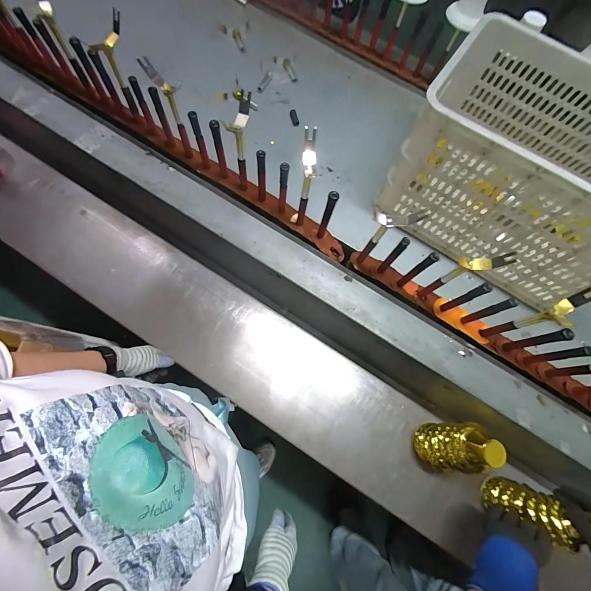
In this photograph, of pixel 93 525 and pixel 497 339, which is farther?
pixel 497 339

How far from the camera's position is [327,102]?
0.884 m

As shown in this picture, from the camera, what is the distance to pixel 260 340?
2.587 feet

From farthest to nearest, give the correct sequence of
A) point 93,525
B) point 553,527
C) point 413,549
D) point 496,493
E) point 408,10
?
1. point 413,549
2. point 408,10
3. point 496,493
4. point 553,527
5. point 93,525

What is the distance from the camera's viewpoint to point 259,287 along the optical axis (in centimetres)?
82.8

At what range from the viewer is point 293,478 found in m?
1.302

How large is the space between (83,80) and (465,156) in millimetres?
913

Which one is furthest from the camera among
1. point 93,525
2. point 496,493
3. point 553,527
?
point 496,493

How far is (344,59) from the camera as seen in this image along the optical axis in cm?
89.8

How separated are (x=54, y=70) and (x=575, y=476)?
62.16 inches

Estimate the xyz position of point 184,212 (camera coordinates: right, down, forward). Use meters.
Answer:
(-0.263, -0.196, 0.700)

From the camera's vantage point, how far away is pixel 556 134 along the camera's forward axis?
0.696m

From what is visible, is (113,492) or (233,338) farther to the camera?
(233,338)

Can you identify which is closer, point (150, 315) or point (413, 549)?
point (150, 315)

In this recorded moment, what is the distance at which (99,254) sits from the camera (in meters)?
0.828

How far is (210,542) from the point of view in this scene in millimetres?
235

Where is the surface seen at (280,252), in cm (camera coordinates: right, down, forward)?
(-3.4, -9.8, 67.4)

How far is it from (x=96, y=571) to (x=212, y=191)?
684mm

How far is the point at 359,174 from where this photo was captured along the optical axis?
91.0 cm

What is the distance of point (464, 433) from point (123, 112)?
3.641ft

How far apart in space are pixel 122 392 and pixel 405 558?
1.396 m

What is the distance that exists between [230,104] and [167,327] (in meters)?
0.643

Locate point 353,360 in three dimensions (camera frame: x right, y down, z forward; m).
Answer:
(0.159, 0.176, 0.806)
